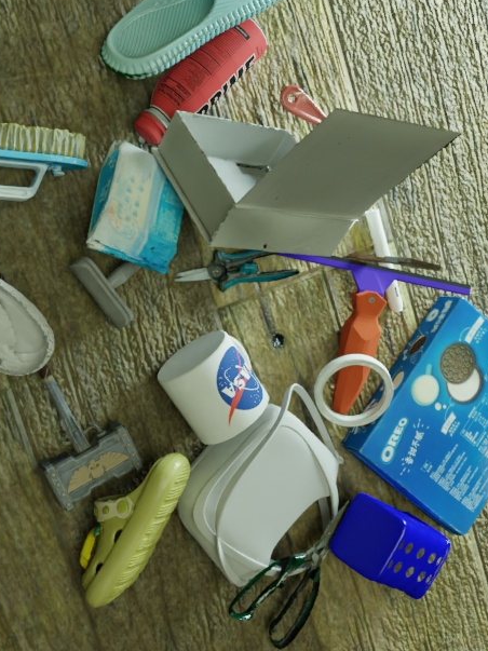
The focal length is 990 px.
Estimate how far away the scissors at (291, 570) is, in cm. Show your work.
Edge pixels: (228, 615), (348, 503)
Actual size across the line of sight ≈ 19.4 cm
Size in the image = √((348 - 228)² + (615 - 503)²) = 164 px
Distance = focal length · actual size / size in the image = 990 · 19.4 / 164 = 117.1 cm
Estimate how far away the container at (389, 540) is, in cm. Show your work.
Edge pixels: (339, 520), (440, 569)
Actual size across the line of sight ≈ 13.4 cm
Size in the image = √((440 - 339)² + (569 - 520)²) = 112 px
Distance = focal length · actual size / size in the image = 990 · 13.4 / 112 = 118.4 cm
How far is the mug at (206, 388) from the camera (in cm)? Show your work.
Edge pixels: (187, 343), (246, 428)
Actual size across the line of sight ≈ 11.6 cm
Size in the image = √((246 - 187)² + (428 - 343)²) = 103 px
Distance = focal length · actual size / size in the image = 990 · 11.6 / 103 = 111.5 cm
